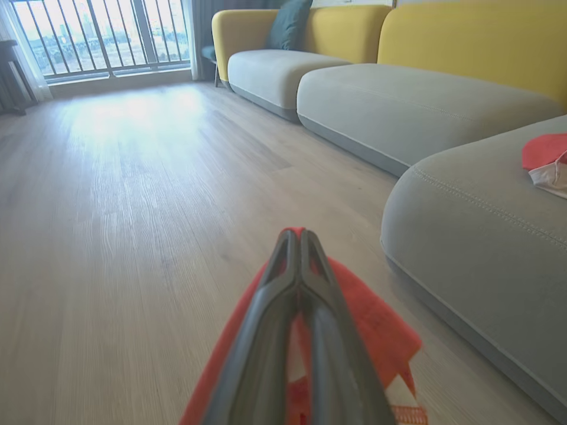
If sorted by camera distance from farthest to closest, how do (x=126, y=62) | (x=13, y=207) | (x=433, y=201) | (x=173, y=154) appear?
(x=126, y=62) > (x=173, y=154) > (x=13, y=207) > (x=433, y=201)

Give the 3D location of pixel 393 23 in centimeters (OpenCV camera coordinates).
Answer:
(65.2, -113.7, 163.0)

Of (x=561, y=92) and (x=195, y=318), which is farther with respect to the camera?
(x=561, y=92)

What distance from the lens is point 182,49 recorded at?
3.469 m

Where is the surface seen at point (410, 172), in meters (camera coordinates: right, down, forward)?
(0.269, -0.086, 0.593)

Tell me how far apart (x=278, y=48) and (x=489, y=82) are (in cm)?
178.8

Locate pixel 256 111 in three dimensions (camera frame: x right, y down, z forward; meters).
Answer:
(-0.212, -0.776, 2.206)

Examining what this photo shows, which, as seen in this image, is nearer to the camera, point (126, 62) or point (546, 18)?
point (546, 18)

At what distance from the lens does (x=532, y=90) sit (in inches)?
41.88

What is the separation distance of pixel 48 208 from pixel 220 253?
0.823 metres

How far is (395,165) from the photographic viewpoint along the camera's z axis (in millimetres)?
1178

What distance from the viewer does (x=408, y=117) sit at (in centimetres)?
103.5

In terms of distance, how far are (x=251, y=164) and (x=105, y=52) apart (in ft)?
9.259

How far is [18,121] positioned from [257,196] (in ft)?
7.883

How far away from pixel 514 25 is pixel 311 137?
1070mm

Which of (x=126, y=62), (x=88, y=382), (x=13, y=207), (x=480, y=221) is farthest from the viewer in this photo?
(x=126, y=62)

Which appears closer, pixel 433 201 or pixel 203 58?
pixel 433 201

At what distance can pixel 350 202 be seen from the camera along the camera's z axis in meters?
1.108

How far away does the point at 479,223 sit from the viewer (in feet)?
1.513

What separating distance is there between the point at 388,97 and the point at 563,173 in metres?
0.828

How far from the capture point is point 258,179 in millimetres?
1306

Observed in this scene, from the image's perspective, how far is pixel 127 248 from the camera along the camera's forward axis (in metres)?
0.979

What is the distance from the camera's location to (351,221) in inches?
39.61
